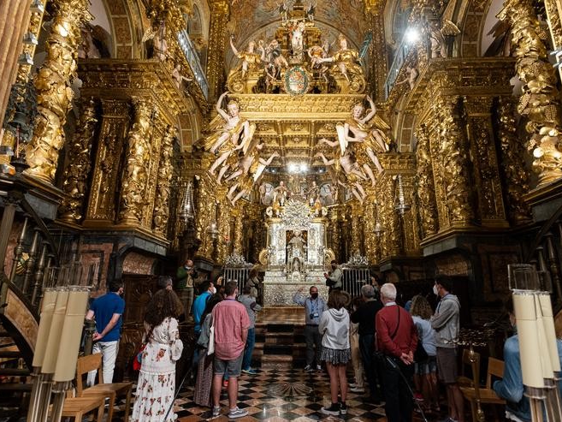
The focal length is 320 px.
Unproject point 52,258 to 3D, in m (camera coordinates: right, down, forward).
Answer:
(-2.56, 0.54, 3.64)

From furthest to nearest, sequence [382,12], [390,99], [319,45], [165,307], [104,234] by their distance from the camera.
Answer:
[319,45]
[382,12]
[390,99]
[104,234]
[165,307]

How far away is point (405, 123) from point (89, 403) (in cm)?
1040

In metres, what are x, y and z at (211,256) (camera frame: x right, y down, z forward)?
(-2.60, 1.71, 12.01)

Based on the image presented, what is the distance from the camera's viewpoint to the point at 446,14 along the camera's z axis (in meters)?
6.83

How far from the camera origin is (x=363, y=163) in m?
12.6

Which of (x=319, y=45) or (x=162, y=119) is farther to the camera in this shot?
(x=319, y=45)

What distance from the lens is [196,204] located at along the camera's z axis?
11.2 meters

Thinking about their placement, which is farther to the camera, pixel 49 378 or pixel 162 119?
pixel 162 119

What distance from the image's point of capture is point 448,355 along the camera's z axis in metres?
3.33

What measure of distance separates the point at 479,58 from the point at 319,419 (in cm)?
708

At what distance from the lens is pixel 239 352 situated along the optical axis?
389 centimetres

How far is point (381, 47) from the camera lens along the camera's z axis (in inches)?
477

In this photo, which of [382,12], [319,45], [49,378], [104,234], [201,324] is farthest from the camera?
[319,45]

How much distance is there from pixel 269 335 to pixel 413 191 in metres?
6.41

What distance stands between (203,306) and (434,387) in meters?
3.56

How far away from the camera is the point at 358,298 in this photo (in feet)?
18.2

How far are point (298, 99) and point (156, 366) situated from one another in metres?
10.5

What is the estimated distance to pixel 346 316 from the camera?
4105mm

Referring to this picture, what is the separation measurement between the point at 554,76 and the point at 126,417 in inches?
270

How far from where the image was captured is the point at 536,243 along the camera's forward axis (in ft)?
10.8

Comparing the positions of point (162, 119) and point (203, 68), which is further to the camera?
point (203, 68)

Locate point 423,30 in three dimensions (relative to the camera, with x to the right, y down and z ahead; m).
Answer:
(3.21, -4.06, 7.00)
